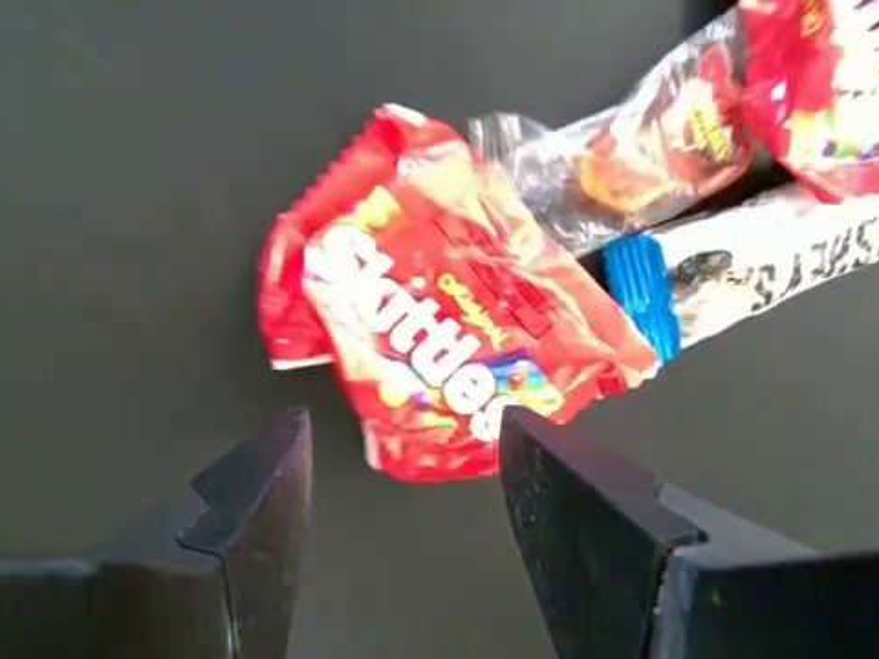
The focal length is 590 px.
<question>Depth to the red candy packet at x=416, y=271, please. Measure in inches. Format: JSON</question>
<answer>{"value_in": 5.1}</answer>
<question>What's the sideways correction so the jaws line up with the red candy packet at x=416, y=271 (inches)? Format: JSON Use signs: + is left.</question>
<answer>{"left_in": -0.1}</answer>
